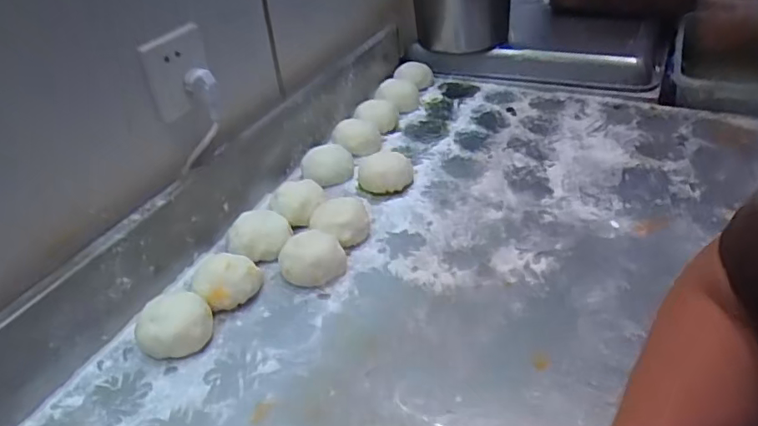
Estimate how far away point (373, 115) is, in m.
0.880
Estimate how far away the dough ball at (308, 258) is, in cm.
64.3
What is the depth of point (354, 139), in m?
0.825
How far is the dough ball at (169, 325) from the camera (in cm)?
57.6
